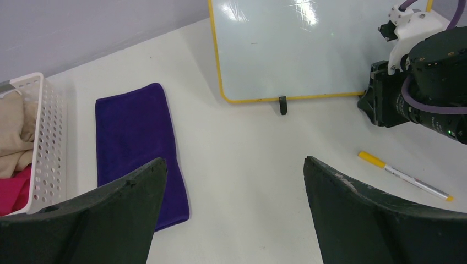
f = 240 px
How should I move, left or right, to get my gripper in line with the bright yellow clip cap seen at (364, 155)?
right
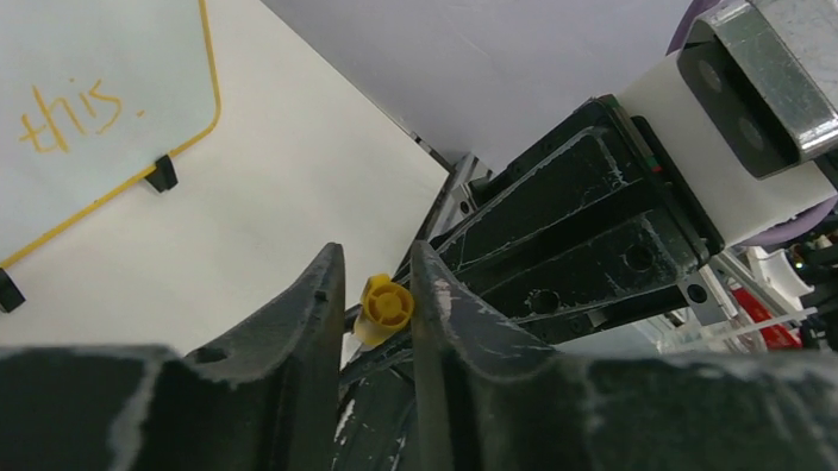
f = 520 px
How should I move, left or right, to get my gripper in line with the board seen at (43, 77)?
left
